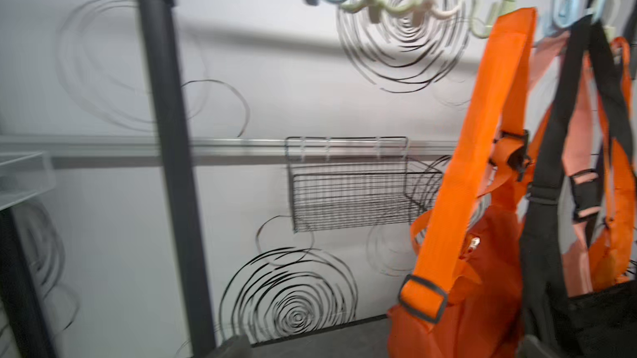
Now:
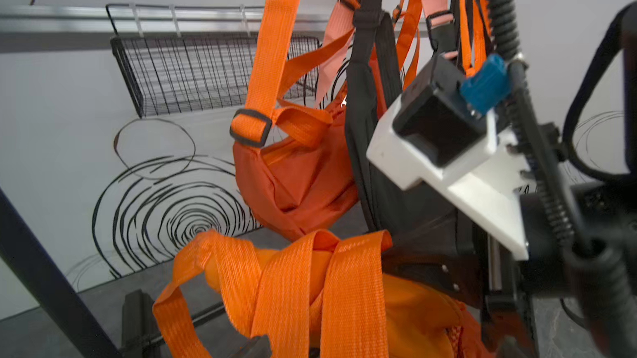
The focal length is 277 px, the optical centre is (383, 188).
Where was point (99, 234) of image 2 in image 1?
[224, 307]
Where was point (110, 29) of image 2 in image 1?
[283, 154]
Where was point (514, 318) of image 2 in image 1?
moved
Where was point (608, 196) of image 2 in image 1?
moved
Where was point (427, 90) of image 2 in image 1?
moved
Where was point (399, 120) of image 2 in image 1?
moved
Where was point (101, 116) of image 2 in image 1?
[256, 211]
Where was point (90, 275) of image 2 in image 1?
hidden
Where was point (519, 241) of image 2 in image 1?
out of view
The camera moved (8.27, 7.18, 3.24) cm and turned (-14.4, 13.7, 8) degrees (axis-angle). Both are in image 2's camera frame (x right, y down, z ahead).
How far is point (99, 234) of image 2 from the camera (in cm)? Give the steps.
In image 1: (224, 307)
Lens distortion: small, but non-square pixels can throw off triangulation
Depth by eye: about 53.3 cm
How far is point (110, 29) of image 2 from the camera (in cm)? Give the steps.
In image 1: (283, 154)
Lens distortion: small, but non-square pixels can throw off triangulation
Depth by eye: about 41.3 cm
